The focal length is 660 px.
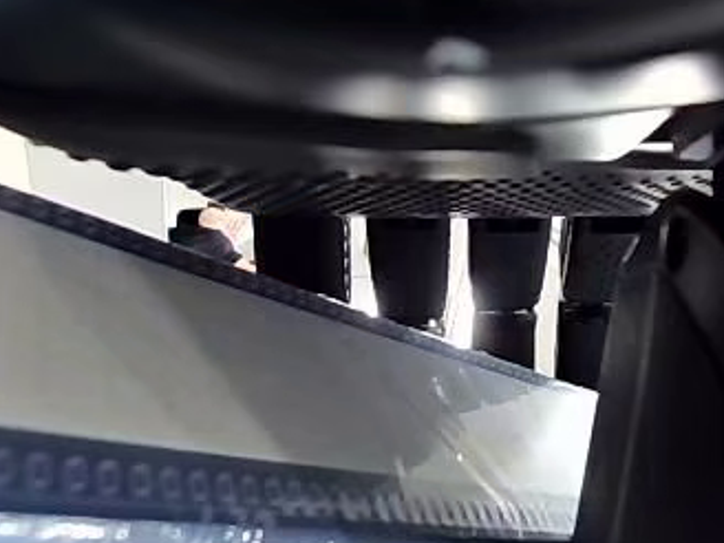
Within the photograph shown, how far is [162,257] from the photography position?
0.08 meters

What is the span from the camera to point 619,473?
2.36 inches

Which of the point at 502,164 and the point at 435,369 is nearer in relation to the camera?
the point at 502,164

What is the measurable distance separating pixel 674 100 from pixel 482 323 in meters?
0.09

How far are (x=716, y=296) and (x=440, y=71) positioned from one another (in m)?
0.03

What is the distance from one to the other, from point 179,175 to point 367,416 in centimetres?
3.5

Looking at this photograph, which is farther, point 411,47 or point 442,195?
point 442,195

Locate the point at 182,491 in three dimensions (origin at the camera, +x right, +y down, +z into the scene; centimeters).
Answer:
(-1.5, 1.9, 5.8)

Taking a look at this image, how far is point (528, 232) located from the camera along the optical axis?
0.12 metres

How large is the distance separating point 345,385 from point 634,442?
0.04 meters

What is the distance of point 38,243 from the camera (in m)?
0.07

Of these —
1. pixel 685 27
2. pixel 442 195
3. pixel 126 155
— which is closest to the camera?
pixel 685 27

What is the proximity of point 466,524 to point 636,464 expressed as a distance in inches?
0.93

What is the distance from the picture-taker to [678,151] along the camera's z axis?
6.0cm

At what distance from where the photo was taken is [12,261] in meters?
0.07

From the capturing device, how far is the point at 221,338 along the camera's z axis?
0.251ft

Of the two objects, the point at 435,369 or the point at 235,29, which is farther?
the point at 435,369

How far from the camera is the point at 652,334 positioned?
55 millimetres

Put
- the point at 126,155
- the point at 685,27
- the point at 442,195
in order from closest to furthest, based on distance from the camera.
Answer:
the point at 685,27 < the point at 126,155 < the point at 442,195

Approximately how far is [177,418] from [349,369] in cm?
2.6

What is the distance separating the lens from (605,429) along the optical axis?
0.211ft

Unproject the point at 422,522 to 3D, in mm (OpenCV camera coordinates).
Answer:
(7, 27, 70)

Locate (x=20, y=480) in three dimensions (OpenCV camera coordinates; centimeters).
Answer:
(-2.5, 1.6, 5.3)
